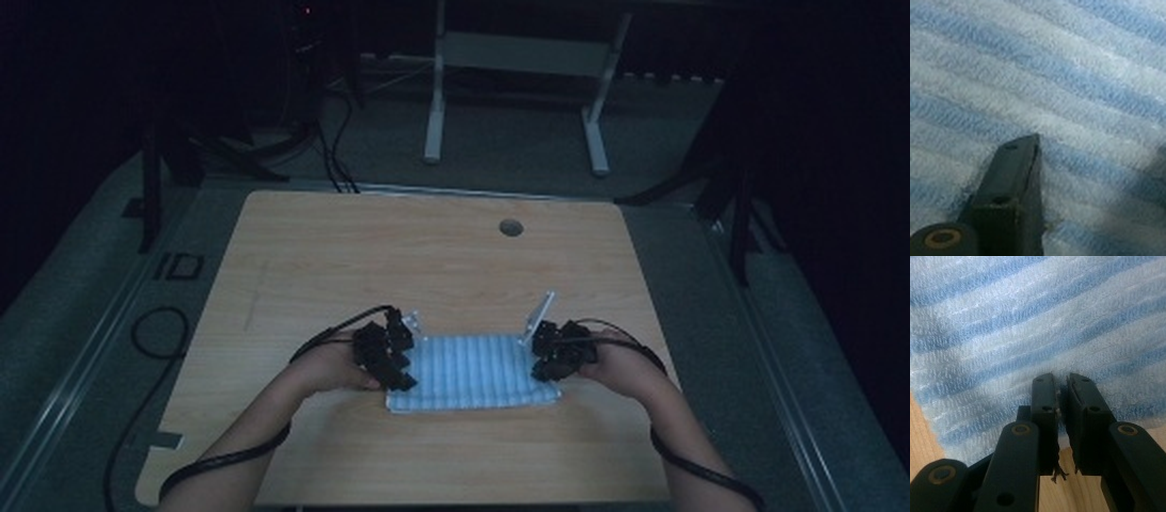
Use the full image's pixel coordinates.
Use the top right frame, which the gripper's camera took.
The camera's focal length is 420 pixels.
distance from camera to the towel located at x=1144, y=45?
Estimated at 10.5 centimeters.
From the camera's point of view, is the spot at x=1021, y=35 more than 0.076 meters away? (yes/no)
Yes
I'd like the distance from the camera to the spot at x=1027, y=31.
I'd estimate 10.1 centimeters.
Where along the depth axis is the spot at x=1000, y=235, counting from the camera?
Depth: 7.3 centimeters.
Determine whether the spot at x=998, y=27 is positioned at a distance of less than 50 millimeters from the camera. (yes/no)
No
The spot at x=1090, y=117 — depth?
About 10.1 centimeters from the camera.
